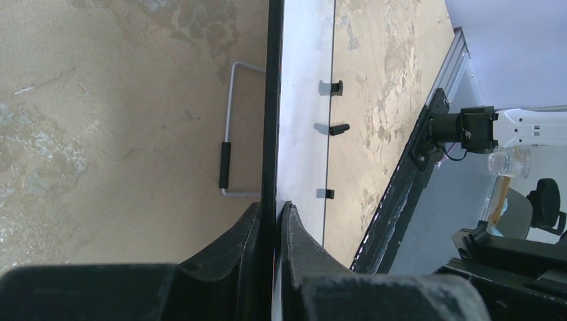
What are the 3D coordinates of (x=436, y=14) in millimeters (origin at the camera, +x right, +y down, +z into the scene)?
(339, -339, 649)

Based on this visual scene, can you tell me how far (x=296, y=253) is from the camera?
0.084 meters

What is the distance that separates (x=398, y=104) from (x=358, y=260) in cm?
30.9

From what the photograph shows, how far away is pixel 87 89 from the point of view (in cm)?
23.9

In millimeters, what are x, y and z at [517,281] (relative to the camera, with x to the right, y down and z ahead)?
(104, 54, 129)

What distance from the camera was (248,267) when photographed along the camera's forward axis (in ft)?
0.293

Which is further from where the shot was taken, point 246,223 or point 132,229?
point 132,229

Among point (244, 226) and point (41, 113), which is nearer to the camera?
point (244, 226)

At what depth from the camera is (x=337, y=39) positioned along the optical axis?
0.437 m

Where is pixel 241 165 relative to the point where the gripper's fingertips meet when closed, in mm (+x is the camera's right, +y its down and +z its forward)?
(-48, -21, 192)

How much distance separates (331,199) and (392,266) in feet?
0.798

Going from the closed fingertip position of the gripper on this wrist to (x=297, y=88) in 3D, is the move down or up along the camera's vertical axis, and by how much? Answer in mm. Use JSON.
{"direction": "up", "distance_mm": 61}

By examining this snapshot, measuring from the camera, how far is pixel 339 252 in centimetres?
47.6

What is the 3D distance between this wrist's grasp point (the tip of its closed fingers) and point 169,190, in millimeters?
179

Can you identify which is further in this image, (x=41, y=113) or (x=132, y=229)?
(x=132, y=229)

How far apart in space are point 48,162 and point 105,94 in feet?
0.231

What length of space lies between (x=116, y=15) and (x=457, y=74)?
76.3 centimetres

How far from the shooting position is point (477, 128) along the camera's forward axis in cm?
53.7

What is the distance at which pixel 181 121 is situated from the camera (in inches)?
11.51

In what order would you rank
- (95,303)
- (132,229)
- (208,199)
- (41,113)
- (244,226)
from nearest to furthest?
(95,303) → (244,226) → (41,113) → (132,229) → (208,199)

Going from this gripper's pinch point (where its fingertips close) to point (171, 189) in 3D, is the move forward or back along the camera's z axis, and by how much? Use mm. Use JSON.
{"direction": "forward", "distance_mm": 141}

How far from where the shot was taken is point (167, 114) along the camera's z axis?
0.283m

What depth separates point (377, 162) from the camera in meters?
0.532

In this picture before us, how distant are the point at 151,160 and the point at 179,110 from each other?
0.188 feet

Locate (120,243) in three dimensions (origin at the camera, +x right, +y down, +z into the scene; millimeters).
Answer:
(-155, 74, 262)

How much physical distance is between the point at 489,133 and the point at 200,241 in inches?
20.76

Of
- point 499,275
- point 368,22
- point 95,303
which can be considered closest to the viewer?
point 95,303
